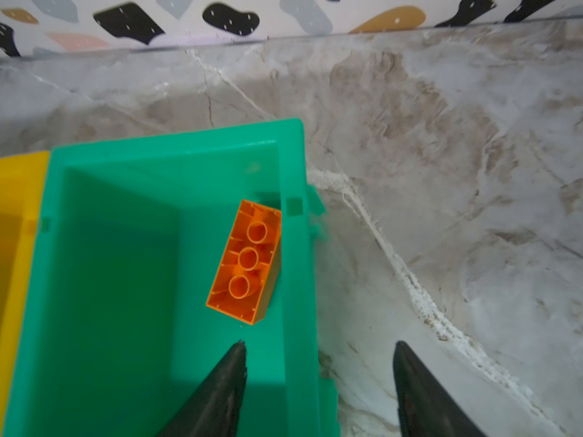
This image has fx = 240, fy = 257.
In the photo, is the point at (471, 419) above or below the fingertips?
Below
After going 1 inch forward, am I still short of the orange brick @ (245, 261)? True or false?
True
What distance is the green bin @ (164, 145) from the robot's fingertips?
4.2 inches
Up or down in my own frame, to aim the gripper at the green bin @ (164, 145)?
Up
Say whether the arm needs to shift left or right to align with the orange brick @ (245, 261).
Left
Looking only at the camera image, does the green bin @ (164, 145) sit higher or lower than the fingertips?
Higher
